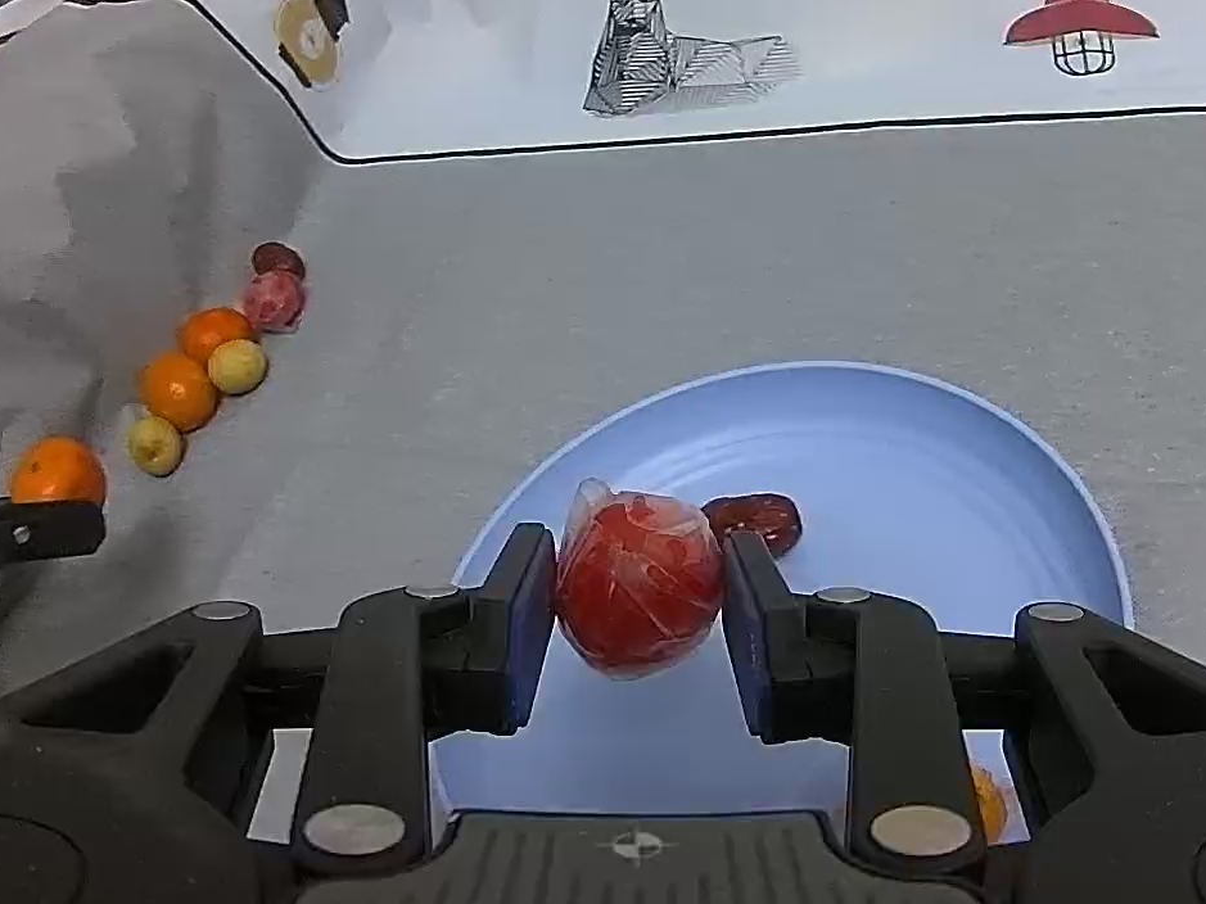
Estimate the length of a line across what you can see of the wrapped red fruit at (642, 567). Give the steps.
Physical span ≈ 2.7 cm
Opposite edges: (617, 677), (659, 494)
Span in pixels = sqrt((659 - 617)^2 + (677 - 494)^2) = 188 px
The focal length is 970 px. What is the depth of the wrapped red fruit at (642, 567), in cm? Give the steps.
Distance = focal length * physical span / span in pixels = 970 * 2.7 / 188 = 13.9 cm
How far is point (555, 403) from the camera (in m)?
0.373
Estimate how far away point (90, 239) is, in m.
0.404
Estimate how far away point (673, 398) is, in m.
0.322
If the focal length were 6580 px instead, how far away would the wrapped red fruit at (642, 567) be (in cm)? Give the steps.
Distance = focal length * physical span / span in pixels = 6580 * 2.7 / 188 = 94.5 cm
